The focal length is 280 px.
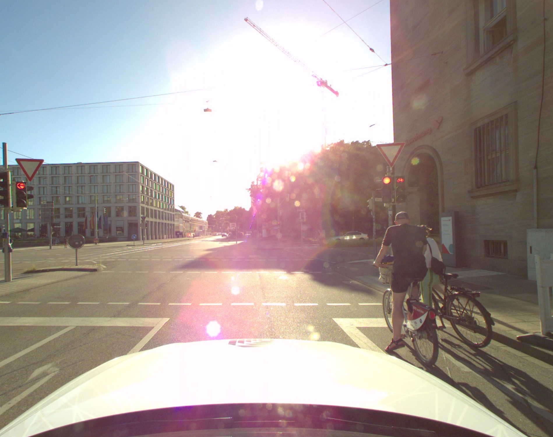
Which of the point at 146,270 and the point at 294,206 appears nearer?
the point at 146,270

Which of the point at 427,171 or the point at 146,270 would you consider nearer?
the point at 146,270

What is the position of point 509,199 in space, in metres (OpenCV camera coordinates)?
(6.58, -0.51, 8.89)

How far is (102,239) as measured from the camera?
64.7 meters

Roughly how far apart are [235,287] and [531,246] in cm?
774

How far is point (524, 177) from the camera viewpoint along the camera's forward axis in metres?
8.48

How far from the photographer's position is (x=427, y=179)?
1467cm

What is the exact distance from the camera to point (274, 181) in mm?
47210

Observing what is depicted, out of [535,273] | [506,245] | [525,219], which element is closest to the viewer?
[535,273]

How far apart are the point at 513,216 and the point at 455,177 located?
2.69m

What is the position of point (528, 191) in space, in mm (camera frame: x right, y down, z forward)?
(6626, -683, 8341)

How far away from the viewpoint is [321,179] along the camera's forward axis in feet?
152

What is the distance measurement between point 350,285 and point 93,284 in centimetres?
775

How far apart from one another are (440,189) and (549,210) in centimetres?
412

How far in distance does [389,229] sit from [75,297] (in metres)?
7.12

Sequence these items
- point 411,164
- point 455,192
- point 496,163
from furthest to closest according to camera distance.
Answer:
point 411,164
point 455,192
point 496,163

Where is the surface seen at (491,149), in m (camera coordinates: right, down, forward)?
(6.40, -2.04, 9.42)

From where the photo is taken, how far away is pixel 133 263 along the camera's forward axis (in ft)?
45.9

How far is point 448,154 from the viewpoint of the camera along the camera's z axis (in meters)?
11.5

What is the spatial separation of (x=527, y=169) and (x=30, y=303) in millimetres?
12881

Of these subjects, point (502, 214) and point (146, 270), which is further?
point (146, 270)

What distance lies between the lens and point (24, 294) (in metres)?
6.53

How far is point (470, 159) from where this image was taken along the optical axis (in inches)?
407
